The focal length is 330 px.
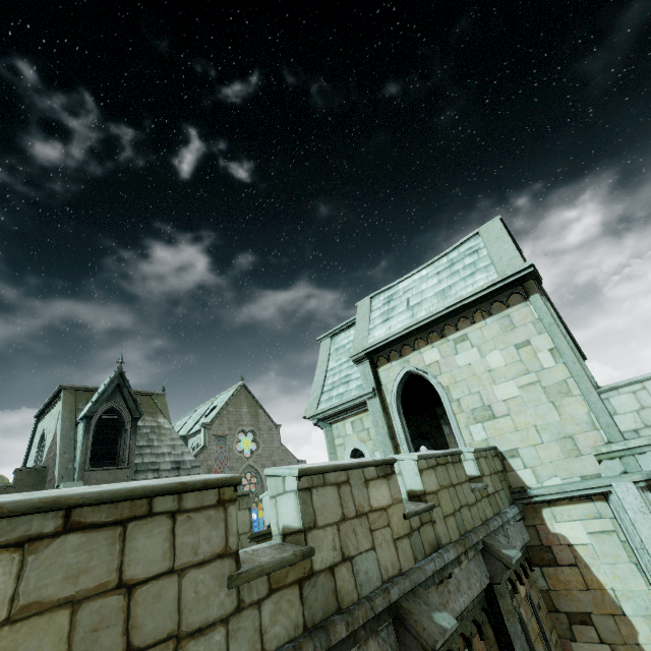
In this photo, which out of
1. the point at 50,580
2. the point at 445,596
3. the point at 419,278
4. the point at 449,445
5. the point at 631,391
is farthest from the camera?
the point at 449,445

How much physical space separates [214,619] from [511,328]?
1009 centimetres

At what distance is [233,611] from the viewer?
2748 mm

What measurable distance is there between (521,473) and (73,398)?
22954mm

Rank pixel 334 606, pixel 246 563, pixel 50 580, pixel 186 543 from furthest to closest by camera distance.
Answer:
pixel 334 606
pixel 246 563
pixel 186 543
pixel 50 580

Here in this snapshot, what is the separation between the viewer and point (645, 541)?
6938 mm

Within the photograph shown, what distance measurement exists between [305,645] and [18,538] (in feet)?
8.11

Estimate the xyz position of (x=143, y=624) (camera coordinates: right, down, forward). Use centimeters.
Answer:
(-129, 211, 230)

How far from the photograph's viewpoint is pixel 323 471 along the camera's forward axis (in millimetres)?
4141

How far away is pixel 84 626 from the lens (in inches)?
82.7

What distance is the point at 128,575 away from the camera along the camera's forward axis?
7.73 ft

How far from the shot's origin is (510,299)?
1015 centimetres

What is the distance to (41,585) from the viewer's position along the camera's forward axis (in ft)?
6.68

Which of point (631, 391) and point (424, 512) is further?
point (631, 391)

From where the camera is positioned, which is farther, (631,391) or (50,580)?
(631,391)

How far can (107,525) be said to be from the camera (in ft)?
7.90

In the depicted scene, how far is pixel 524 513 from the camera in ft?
28.5

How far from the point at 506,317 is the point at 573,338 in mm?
5816

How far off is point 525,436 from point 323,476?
753cm

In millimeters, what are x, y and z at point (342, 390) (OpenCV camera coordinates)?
(707, 2721, 13711)

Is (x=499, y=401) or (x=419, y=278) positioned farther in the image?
(x=419, y=278)

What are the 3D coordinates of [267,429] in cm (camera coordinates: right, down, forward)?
(-814, 1451, 4531)

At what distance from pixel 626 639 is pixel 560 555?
1631 mm
